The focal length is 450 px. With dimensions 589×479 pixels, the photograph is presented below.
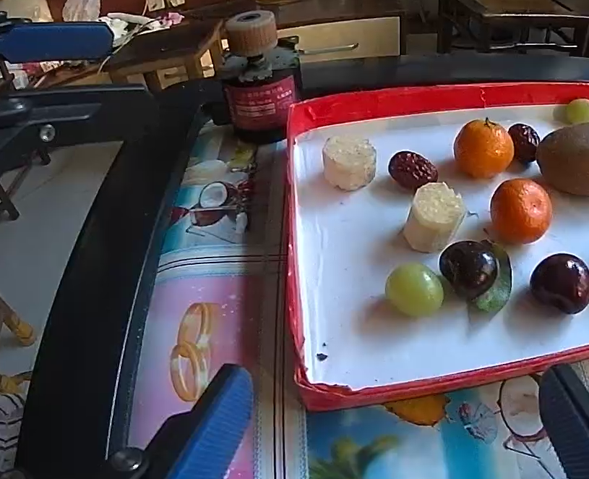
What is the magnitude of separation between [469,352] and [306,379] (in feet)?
0.24

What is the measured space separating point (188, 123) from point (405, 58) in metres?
0.20

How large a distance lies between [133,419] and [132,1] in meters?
2.13

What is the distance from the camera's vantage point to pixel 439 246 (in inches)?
8.38

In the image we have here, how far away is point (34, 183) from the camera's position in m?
1.68

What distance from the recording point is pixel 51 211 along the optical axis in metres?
1.51

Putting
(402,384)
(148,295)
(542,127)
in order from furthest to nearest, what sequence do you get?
(542,127) → (148,295) → (402,384)

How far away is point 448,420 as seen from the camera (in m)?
0.16

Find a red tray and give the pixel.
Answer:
(544, 358)

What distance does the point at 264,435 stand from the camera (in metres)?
0.17

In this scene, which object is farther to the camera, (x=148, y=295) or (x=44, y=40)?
(x=148, y=295)

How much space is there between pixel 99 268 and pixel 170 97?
194mm

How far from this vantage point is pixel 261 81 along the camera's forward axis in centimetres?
27.6

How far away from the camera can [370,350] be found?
18.9 centimetres

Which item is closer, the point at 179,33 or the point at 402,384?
the point at 402,384

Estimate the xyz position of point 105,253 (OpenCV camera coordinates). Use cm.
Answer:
(-11.8, 0.8, 25.7)

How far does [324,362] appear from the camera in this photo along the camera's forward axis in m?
0.19

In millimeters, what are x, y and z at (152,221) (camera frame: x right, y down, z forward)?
(-89, -12, 266)

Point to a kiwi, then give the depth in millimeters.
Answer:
(587, 159), 206 millimeters
